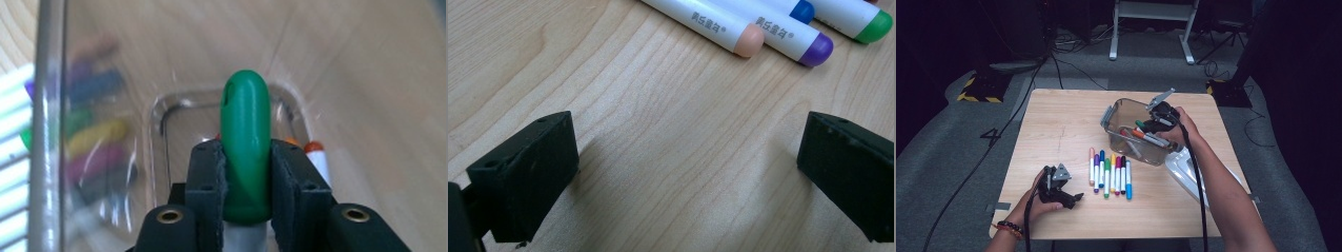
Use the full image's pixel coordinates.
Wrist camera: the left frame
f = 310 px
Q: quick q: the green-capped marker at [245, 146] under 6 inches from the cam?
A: Yep.
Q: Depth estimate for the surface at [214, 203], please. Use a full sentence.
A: The surface at [214, 203] appears at a camera distance of 3 inches.
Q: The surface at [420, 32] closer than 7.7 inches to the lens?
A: Yep.
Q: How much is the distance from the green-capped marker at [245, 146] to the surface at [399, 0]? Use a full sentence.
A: The 3D distance between the green-capped marker at [245, 146] and the surface at [399, 0] comes to 4 inches.
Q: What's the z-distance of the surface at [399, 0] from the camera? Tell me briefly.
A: The scene depth at the surface at [399, 0] is 6 inches.
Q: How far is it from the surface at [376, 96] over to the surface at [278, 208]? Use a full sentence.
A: A straight line from the surface at [376, 96] to the surface at [278, 208] would be 8 inches long.
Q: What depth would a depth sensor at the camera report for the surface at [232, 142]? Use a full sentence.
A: In camera coordinates, the surface at [232, 142] has a depth of 4 inches.
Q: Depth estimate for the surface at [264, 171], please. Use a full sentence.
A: In camera coordinates, the surface at [264, 171] has a depth of 4 inches.
